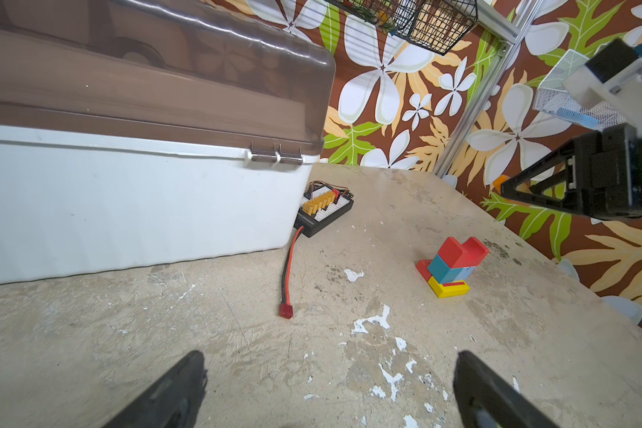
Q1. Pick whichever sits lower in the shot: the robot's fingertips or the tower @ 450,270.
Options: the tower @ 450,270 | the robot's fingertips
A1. the robot's fingertips

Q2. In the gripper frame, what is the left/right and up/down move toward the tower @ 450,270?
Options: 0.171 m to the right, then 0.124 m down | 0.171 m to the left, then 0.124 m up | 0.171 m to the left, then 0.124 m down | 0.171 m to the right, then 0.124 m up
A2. 0.171 m to the right, then 0.124 m down

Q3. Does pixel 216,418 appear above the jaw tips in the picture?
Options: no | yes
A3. no

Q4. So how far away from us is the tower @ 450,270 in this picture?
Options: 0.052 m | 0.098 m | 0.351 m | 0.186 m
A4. 0.351 m

